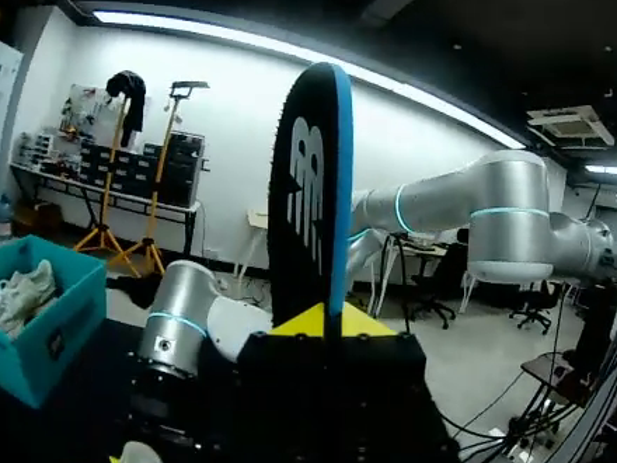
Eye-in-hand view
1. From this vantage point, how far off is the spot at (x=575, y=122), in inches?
From the viewpoint of this photo, the spot at (x=575, y=122) is 86.6 in away.
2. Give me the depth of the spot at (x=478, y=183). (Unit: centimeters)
The spot at (x=478, y=183) is at a depth of 35.2 cm.
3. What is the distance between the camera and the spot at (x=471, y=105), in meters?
The spot at (x=471, y=105) is at a depth of 3.099 m.
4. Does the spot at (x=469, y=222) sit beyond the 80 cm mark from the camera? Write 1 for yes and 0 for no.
0
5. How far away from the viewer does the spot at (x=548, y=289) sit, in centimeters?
The estimated depth of the spot at (x=548, y=289) from the camera is 299.5 cm.
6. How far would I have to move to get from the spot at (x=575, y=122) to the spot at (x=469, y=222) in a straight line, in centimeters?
The spot at (x=575, y=122) and the spot at (x=469, y=222) sit about 358.7 cm from each other.
